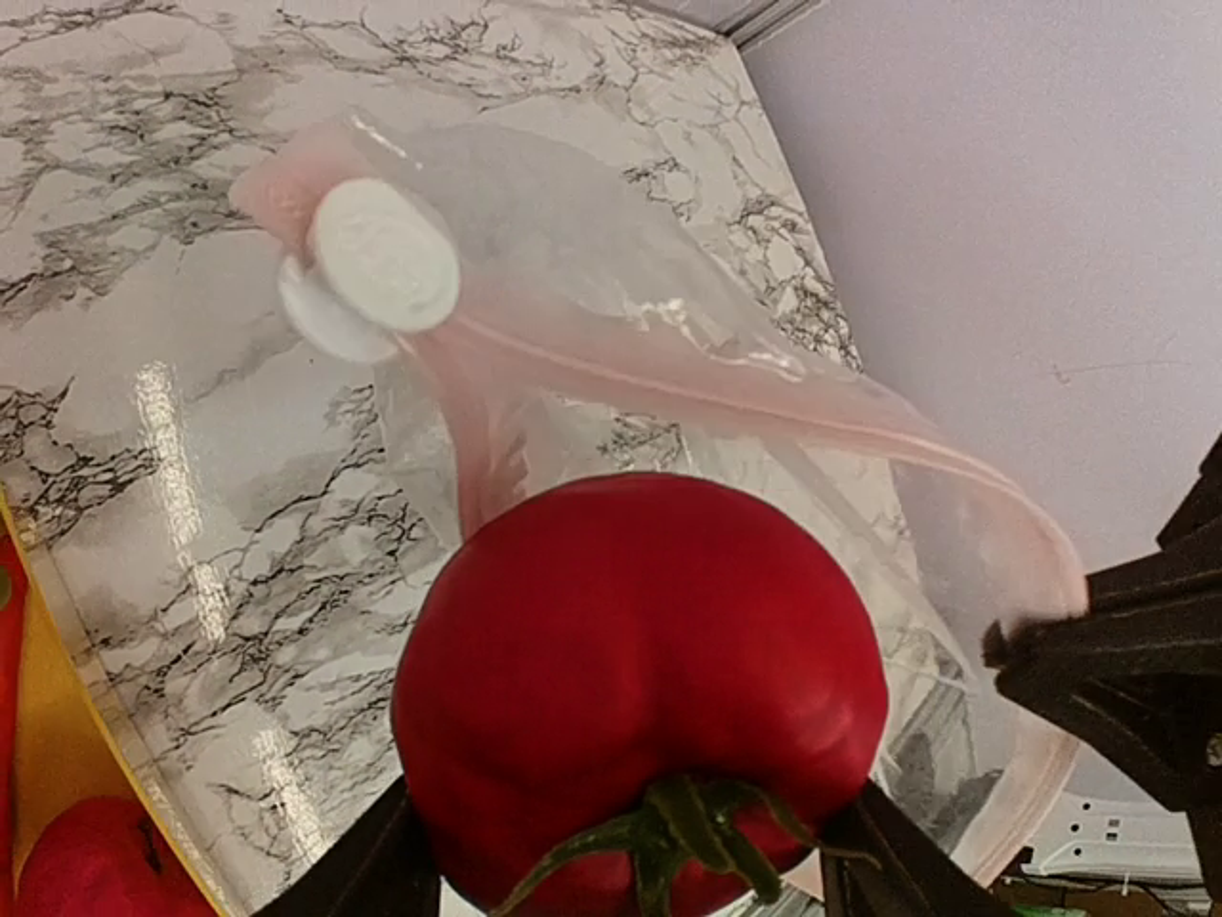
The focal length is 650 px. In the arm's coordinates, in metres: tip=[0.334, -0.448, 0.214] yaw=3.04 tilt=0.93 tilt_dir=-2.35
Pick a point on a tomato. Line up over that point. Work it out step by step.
Tomato: at (640, 679)
Going straight down, the gripper lands at: (628, 806)
Gap right in the image ≈ -0.017 m
Gap up in the image ≈ 0.023 m
Image right, in the arm's axes = (cos(yaw), sin(yaw)) = (cos(3.04), sin(3.04)) = (-0.995, 0.101)
Image up, in the arm's axes = (-sin(yaw), cos(yaw)) = (-0.101, -0.995)
Move = gap right · image right + gap up · image up = -0.017 · (-0.995, 0.101) + 0.023 · (-0.101, -0.995) = (0.015, -0.025) m
New position = tip + move = (0.334, -0.448) + (0.015, -0.025) = (0.349, -0.473) m
Distance to move = √(0.015² + (-0.025)²) = 0.029 m
Lined up already (within 0.02 m)? 0.029 ≥ 0.02, so no
